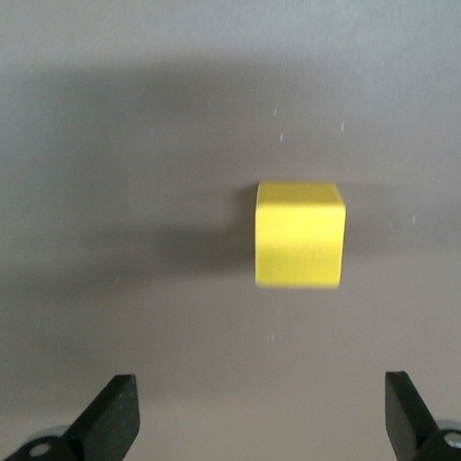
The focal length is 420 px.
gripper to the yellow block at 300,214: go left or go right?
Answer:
Should be right.
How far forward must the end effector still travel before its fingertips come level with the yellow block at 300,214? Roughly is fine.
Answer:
That'd be 3 in.
